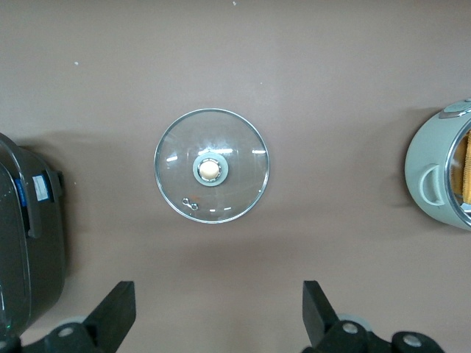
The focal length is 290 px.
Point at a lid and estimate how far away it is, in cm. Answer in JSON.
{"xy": [211, 163], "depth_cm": 54.7}
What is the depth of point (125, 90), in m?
0.58
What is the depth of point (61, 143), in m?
0.59
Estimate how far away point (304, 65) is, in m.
0.58
